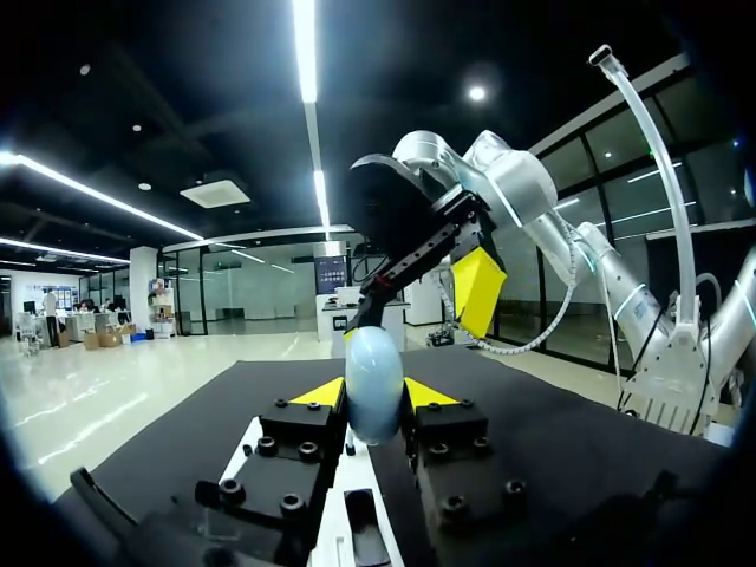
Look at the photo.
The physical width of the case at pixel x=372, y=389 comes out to 25 mm.
